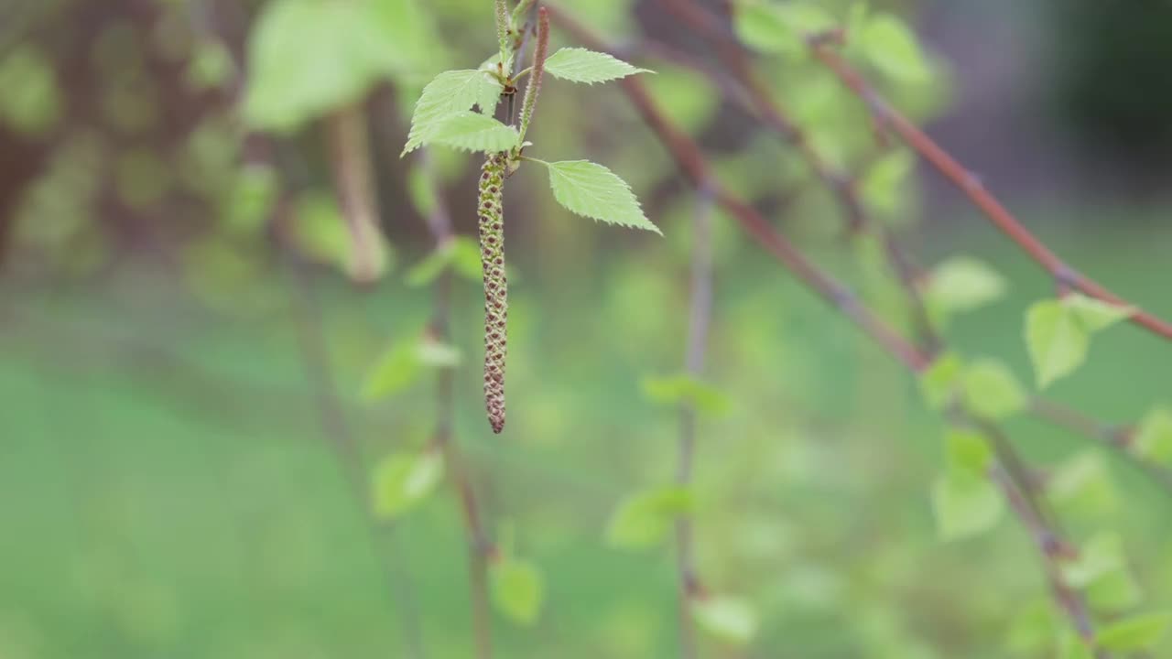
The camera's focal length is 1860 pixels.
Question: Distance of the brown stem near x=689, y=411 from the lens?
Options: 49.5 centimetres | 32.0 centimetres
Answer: 49.5 centimetres

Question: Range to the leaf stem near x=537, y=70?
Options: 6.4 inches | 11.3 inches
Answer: 11.3 inches

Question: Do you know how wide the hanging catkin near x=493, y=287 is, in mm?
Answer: 4 millimetres

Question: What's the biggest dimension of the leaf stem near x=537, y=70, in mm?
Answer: 21 millimetres

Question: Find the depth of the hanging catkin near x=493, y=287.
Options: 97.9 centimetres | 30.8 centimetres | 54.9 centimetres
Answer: 30.8 centimetres

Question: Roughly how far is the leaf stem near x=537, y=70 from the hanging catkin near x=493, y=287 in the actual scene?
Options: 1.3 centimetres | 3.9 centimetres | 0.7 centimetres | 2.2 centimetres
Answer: 3.9 centimetres

